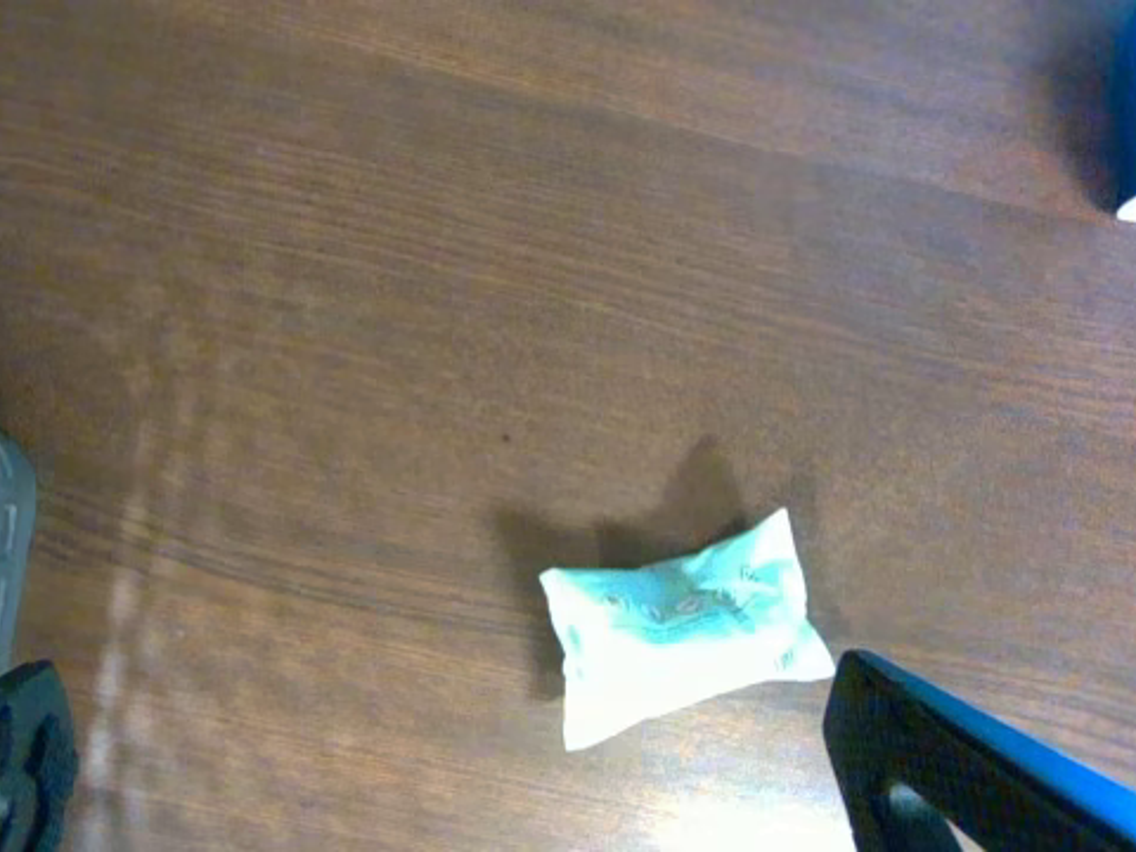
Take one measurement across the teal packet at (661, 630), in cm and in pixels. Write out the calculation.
True span ≈ 11.7 cm
Opposite edges: (562, 660), (805, 589)
Apparent span = √((805 − 562)² + (660 − 589)²) = 253 px
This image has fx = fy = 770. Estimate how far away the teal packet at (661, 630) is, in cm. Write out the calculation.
Distance from the camera = focal length × true span ÷ apparent span = 770 × 11.7 ÷ 253 = 35.6 cm
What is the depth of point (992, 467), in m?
0.393
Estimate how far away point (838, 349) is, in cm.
39.2
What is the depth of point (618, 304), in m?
0.387
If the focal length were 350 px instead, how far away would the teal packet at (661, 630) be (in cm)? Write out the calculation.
Distance from the camera = focal length × true span ÷ apparent span = 350 × 11.7 ÷ 253 = 16.2 cm
